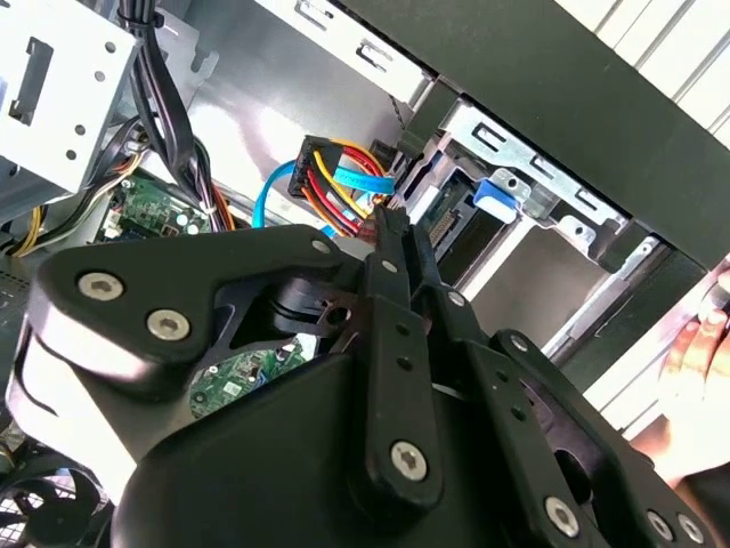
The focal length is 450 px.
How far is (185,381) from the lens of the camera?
70mm

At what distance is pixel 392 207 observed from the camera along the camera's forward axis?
0.227m

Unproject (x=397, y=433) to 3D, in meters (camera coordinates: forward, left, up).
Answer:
(0.068, -0.005, -0.024)

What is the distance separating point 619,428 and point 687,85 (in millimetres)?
315

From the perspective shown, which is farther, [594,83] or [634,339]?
[634,339]

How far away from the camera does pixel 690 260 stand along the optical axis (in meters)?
0.170

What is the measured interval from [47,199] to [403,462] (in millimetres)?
222

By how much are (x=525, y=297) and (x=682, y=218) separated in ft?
0.349

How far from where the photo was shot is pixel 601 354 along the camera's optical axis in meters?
0.187

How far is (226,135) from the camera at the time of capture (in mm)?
313

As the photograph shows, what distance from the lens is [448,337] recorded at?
0.109 m

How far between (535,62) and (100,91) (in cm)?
14.1

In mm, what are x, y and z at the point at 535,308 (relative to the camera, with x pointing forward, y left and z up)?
(246, -94, -20)

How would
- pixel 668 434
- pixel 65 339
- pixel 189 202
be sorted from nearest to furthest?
1. pixel 65 339
2. pixel 189 202
3. pixel 668 434

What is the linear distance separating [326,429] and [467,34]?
12.1 cm

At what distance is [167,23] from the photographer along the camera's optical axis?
0.230 meters

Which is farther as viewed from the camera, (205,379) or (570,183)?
(205,379)

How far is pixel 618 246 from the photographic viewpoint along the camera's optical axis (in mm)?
172

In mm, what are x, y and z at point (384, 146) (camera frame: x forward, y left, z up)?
(291, -14, 80)

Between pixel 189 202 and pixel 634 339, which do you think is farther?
pixel 189 202

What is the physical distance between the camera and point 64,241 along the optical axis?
33.5 cm

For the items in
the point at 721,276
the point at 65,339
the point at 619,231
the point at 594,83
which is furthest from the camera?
the point at 721,276

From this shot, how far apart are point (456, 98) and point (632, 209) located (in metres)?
0.076
